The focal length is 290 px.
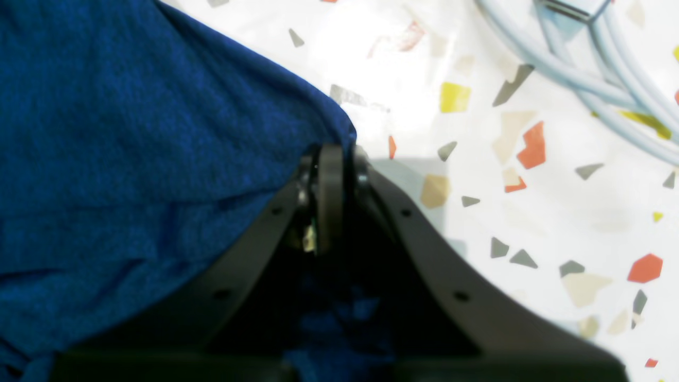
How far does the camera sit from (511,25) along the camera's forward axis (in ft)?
0.296

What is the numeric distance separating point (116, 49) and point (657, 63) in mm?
176

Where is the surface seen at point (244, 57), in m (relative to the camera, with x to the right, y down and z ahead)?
(-0.032, -0.045, 0.097)

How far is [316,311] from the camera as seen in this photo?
0.107m

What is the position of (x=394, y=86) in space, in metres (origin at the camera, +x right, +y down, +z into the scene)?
(0.018, -0.036, 0.099)

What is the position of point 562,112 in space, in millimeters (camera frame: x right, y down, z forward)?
(72, -26, 94)

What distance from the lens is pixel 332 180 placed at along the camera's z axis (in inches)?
3.50

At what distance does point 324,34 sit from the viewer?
99 mm

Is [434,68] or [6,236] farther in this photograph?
[6,236]

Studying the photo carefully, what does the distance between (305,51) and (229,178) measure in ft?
0.173

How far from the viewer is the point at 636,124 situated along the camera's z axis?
0.092 m

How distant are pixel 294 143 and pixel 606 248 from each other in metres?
0.115

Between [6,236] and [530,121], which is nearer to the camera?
[530,121]

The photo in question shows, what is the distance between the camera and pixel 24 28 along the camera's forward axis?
0.103 metres

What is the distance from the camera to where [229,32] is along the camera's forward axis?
0.337 ft

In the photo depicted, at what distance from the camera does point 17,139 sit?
112 millimetres

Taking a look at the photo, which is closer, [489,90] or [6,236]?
[489,90]

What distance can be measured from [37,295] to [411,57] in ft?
0.601

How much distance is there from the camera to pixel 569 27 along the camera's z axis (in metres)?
0.088

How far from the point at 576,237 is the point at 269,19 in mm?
131

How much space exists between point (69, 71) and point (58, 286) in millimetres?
90
